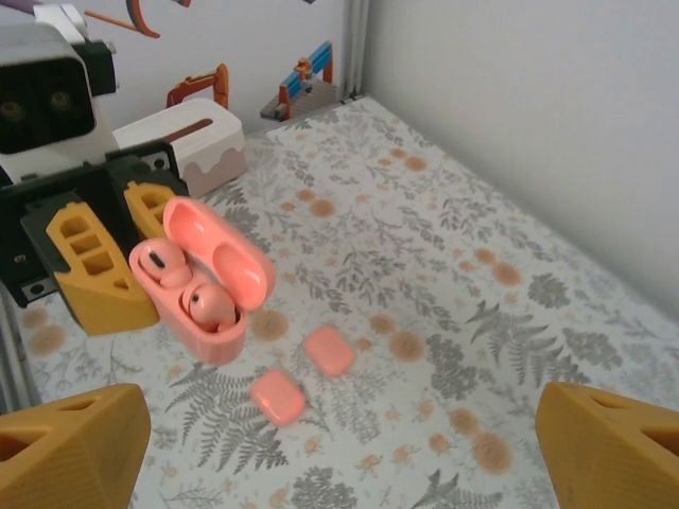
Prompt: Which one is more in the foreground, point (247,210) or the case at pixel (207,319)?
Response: That's the case at pixel (207,319).

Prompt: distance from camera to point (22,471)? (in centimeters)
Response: Maybe 6.0 cm.

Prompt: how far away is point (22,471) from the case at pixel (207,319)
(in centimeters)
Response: 9.7 cm or so.

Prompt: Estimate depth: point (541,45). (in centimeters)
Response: It's about 58.8 cm away.

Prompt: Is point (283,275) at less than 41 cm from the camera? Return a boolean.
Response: False

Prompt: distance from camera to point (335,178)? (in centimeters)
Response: About 71.6 cm.

